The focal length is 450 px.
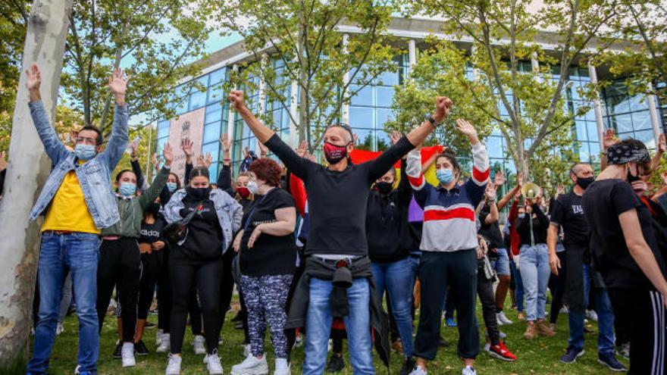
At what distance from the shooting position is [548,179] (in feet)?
94.0

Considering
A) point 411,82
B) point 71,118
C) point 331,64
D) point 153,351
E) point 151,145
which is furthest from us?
point 151,145

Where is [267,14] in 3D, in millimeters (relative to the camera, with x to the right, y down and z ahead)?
(-1892, -5008, 12852)

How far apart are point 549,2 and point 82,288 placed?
13.9m

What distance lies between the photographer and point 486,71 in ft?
49.4

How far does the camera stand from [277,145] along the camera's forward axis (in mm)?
3469

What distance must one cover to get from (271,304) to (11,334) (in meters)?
2.47

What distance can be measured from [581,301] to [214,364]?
4.62 meters

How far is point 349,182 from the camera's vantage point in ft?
11.2

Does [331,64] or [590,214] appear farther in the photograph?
[331,64]

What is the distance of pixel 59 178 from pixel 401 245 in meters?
3.59

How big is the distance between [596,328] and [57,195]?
8.77m

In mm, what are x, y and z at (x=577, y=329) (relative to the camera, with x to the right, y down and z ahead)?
(3118, 1813, 5699)

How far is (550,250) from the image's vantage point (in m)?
6.02

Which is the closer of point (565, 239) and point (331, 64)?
point (565, 239)

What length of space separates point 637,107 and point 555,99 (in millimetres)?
33502

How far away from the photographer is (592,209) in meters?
3.49

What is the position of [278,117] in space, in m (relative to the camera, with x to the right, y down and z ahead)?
(-4.39, -5.64, 35.62)

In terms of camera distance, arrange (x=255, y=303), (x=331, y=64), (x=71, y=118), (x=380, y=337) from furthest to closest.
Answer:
1. (x=71, y=118)
2. (x=331, y=64)
3. (x=255, y=303)
4. (x=380, y=337)

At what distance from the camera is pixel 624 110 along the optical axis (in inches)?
1571

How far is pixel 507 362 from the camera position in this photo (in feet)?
18.5

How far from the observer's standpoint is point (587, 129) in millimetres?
38531

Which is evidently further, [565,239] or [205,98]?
[205,98]
